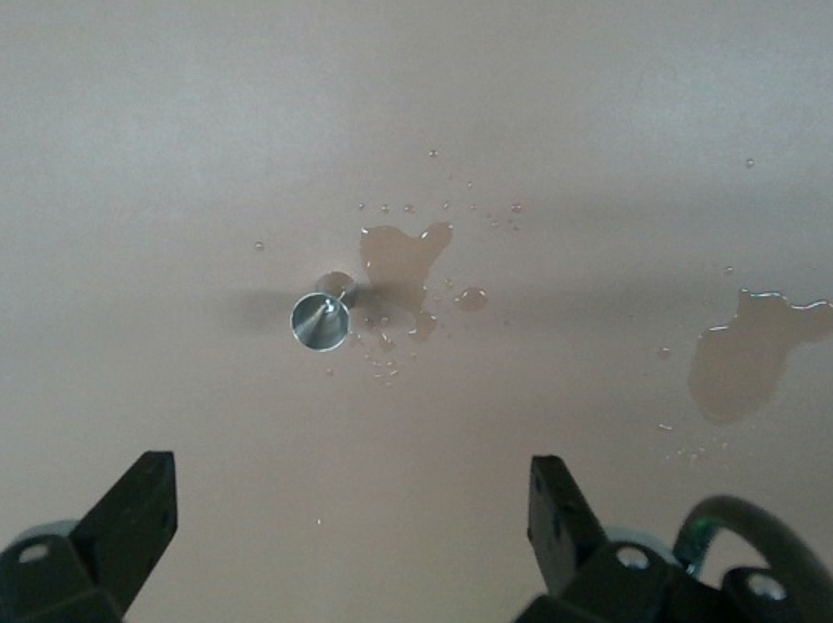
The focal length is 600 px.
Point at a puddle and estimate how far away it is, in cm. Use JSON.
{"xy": [739, 361], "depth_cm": 60.1}
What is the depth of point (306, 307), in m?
0.501
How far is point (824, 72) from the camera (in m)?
0.556
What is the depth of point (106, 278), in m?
0.604
